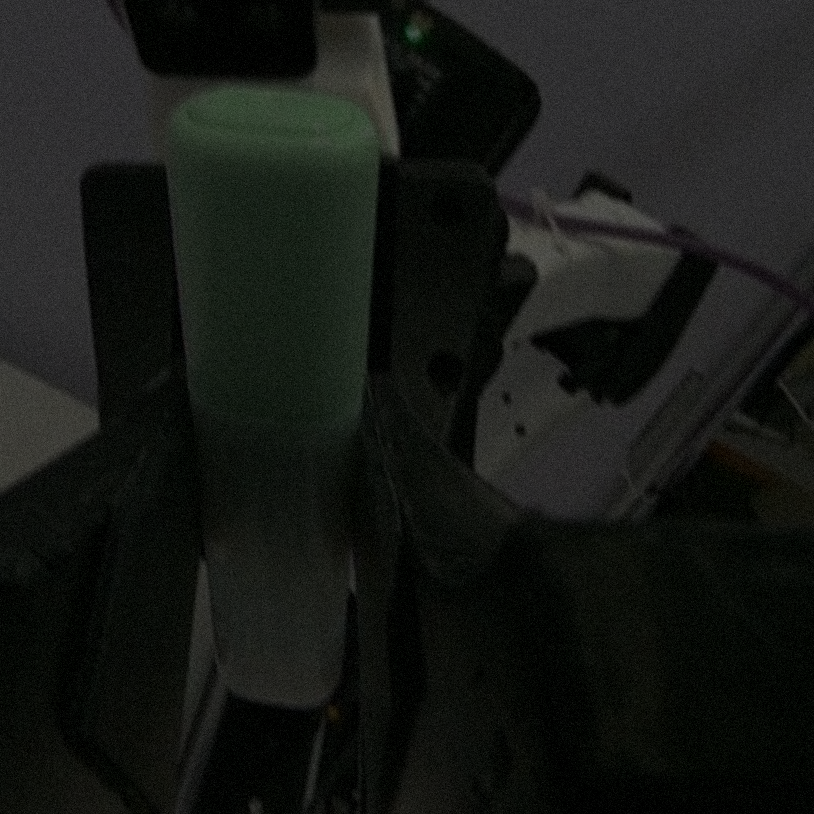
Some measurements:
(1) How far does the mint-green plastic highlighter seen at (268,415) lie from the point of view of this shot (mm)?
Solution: 107
